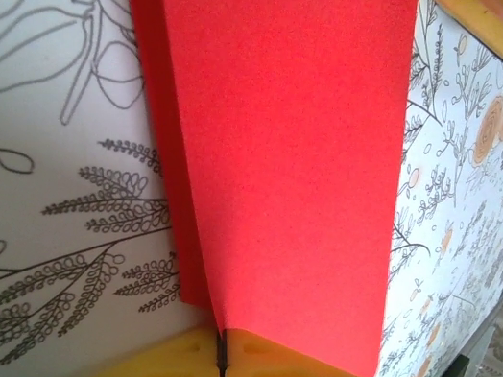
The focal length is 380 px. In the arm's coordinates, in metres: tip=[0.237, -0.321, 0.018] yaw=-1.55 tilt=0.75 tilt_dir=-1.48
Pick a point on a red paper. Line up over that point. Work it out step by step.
Red paper: at (275, 77)
Where the gripper would land: (219, 344)
Offset right in the image: about 0.017 m
Offset up in the image: about 0.063 m
Image right, in the arm's axes = (cos(yaw), sin(yaw)) = (cos(-1.55), sin(-1.55)) = (0.021, -1.000)
Image up, in the arm's axes = (-sin(yaw), cos(yaw)) = (1.000, 0.021)
Move = offset right * image right + offset up * image up = 0.017 * (0.021, -1.000) + 0.063 * (1.000, 0.021) = (0.063, -0.016) m
Goal = tip + move = (0.237, -0.321) + (0.063, -0.016) = (0.300, -0.337) m
Length of the move = sqrt(0.063^2 + (-0.016)^2) = 0.065 m
Lined up before the move (within 0.02 m)? 0.065 >= 0.02, so no
